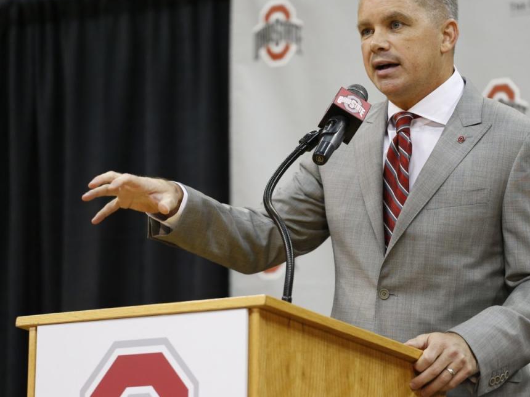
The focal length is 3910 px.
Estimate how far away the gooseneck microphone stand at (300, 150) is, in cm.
720.3
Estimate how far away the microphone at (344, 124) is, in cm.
721.2
